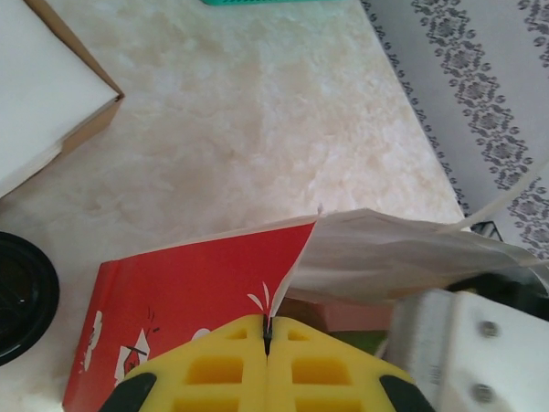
As seen in the frame, should the black round lid be carried up or down to reach the white box near (25, 101)?
up

Is the white box near (25, 101) located right of the jaws in this frame? (yes/no)
No

Is the gripper situated to the left of the black round lid? (yes/no)
No

